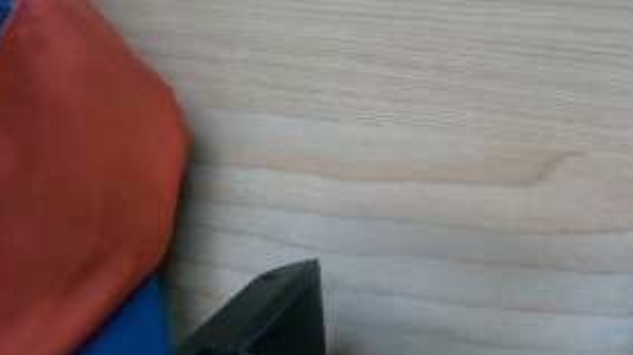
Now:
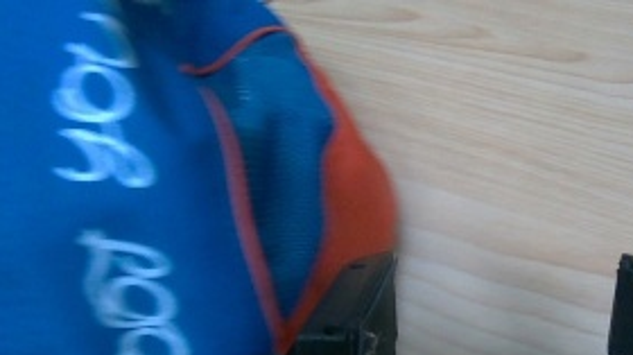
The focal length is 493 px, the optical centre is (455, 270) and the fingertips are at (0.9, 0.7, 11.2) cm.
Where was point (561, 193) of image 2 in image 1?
[437, 93]
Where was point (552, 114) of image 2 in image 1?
[414, 6]
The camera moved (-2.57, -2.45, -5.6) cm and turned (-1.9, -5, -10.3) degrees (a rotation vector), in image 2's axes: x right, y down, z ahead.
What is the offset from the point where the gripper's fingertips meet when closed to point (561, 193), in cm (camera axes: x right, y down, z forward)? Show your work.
Match in image 1: (437, 93)
Lens distortion: small
Without the rotation = (437, 93) rotated by (1.9, 5, 10.3) degrees = (514, 77)
Disparity in y = 77 − 193 = -116 px
Pixels from centre = 77 − 270 = -193 px
Depth = (focal length × move down − pixels from centre × move ahead) / disparity = (493 × (-2.45) − (-193) × (-5.6)) / (-116) = (-1207.85 − 1080.8) / (-116) = -2288.65 / (-116) = 19.7 cm
Right of the camera = (x − centre x) × depth / focal length = (561 − 455) × 19.7 / 493 = 4.2 cm
Down from the camera = (y − centre y) × depth / focal length = (193 − 270) × 19.7 / 493 = -3.1 cm
Offset = (right, down, depth) − fingertips = (4.2, -3.1, 19.7) − (0.9, 0.7, 11.2) = (3.3, -3.8, 8.5) cm
Between the fingers? no
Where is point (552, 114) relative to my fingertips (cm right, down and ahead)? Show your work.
Match in image 1: (414, 6)
Lens distortion: small
Without the rotation = (414, 6) rotated by (1.9, 5, 10.3) degrees = (507, -15)
Disparity in y = -15 − 114 = -129 px
Pixels from centre = -15 − 270 = -285 px
Depth = (focal length × move down − pixels from centre × move ahead) / disparity = (493 × (-2.45) − (-285) × (-5.6)) / (-129) = (-1207.85 − 1596) / (-129) = -2803.85 / (-129) = 21.7 cm
Right of the camera = (x − centre x) × depth / focal length = (552 − 455) × 21.7 / 493 = 4.3 cm
Down from the camera = (y − centre y) × depth / focal length = (114 − 270) × 21.7 / 493 = -6.9 cm
Offset = (right, down, depth) − fingertips = (4.3, -6.9, 21.7) − (0.9, 0.7, 11.2) = (3.4, -7.6, 10.5) cm
Between the fingers? no
